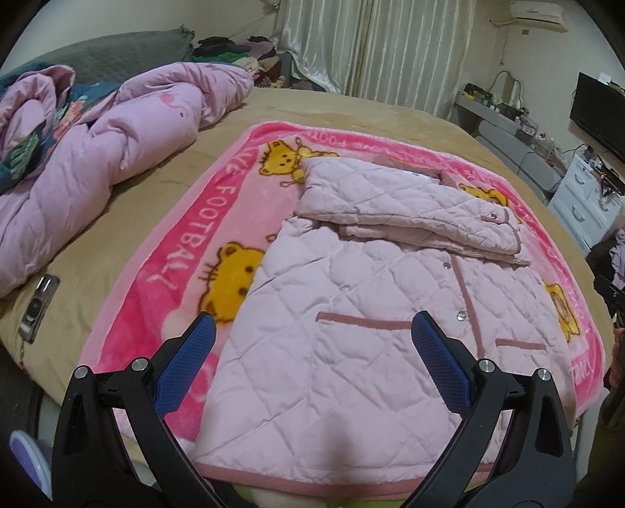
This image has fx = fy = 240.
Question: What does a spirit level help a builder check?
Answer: It helps check whether a surface is perfectly horizontal or vertical.

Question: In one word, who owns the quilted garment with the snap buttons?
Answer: Can't tell; the photo doesn't show who owns it.

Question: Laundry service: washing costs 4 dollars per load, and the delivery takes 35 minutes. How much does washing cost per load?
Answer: 4 dollars

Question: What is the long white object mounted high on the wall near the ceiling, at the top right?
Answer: An air conditioner

Question: The pink cartoon blanket @ <188, 242> or the pink quilted jacket @ <352, 332>: which one is nearer the camera?
Answer: The pink quilted jacket.

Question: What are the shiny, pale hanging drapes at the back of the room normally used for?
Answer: Curtains are normally used to cover a window and block light or give privacy.

